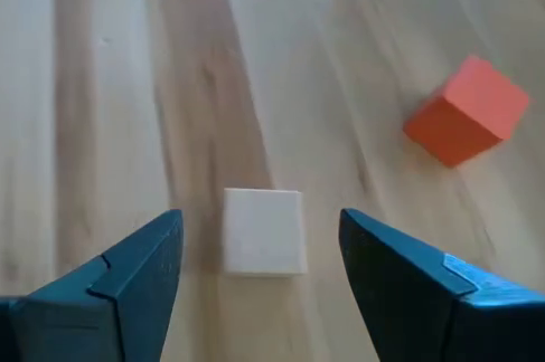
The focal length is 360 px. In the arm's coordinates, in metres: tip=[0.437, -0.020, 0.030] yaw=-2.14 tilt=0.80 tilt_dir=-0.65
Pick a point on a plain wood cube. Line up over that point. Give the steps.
Plain wood cube: at (262, 229)
Spot straight below the gripper: (255, 241)
Error right in the image ≈ 0.003 m
Error up in the image ≈ 0.004 m
Image right, in the arm's axes = (cos(yaw), sin(yaw)) = (cos(-2.14), sin(-2.14)) = (-0.539, -0.842)
Image up, in the arm's axes = (-sin(yaw), cos(yaw)) = (0.842, -0.539)
Move = error right × image right + error up × image up = 0.003 × (-0.539, -0.842) + 0.004 × (0.842, -0.539) = (0.002, -0.005) m
New position = tip + move = (0.437, -0.020) + (0.002, -0.005) = (0.439, -0.025) m
Length of the move = √(0.002² + (-0.005)²) = 0.005 m
Lined up already (within 0.02 m)? 0.005 < 0.02, so yes
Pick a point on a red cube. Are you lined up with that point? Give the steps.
Red cube: at (467, 110)
Spot straight below the gripper: (255, 241)
Error right in the image ≈ 0.084 m
Error up in the image ≈ 0.050 m
Image right, in the arm's axes = (cos(yaw), sin(yaw)) = (cos(-2.14), sin(-2.14)) = (-0.539, -0.842)
Image up, in the arm's axes = (-sin(yaw), cos(yaw)) = (0.842, -0.539)
Move = error right × image right + error up × image up = 0.084 × (-0.539, -0.842) + 0.050 × (0.842, -0.539) = (-0.003, -0.098) m
New position = tip + move = (0.437, -0.020) + (-0.003, -0.098) = (0.434, -0.118) m
Length of the move = √((-0.003)² + (-0.098)²) = 0.098 m
Lined up (within 0.02 m)? 0.098 ≥ 0.02, so no
